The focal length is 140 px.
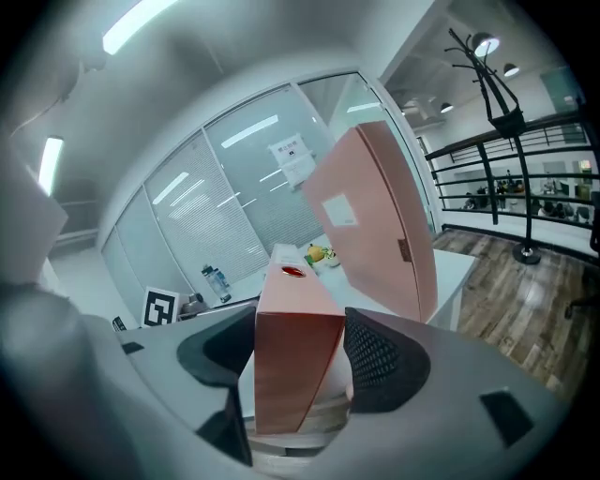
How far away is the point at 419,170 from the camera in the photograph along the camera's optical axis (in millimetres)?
1284

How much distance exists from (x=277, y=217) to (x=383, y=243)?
1244 mm

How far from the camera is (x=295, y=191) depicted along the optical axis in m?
1.327

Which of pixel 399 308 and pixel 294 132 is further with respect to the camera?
pixel 294 132

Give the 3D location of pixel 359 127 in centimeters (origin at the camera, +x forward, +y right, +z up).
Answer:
(12.2, 6.6, 12.1)

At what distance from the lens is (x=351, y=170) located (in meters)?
0.168

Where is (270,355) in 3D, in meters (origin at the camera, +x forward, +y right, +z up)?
(0.076, -0.018, -0.076)

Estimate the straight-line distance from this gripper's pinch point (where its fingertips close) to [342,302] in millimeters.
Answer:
301

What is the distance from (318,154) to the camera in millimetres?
1264

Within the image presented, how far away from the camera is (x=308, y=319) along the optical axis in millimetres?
77

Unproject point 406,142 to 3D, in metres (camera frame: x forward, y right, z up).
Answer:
(1.236, 1.281, 1.137)

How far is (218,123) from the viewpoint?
1.152 m

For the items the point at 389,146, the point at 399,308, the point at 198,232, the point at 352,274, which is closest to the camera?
the point at 389,146

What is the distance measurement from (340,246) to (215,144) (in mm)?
1646

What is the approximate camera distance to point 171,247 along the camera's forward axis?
1382mm

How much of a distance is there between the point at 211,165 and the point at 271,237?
0.994 m

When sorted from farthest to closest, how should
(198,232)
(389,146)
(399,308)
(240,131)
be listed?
(198,232) > (240,131) > (399,308) > (389,146)

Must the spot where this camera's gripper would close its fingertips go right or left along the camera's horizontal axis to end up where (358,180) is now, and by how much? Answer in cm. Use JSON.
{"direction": "right", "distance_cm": 8.5}

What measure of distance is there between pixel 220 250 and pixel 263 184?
0.829m

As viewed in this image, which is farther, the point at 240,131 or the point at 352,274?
the point at 240,131

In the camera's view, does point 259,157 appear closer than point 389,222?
No

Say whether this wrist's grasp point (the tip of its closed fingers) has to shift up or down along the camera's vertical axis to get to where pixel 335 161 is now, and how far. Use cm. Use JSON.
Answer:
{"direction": "up", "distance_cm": 16.3}

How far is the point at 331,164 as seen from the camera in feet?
0.637

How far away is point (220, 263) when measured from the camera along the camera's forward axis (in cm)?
142.4

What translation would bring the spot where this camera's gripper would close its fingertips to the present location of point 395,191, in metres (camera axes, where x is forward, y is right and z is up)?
(0.029, 0.115, 0.106)

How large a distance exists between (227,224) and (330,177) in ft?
4.513

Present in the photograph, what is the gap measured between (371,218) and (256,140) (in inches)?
59.04
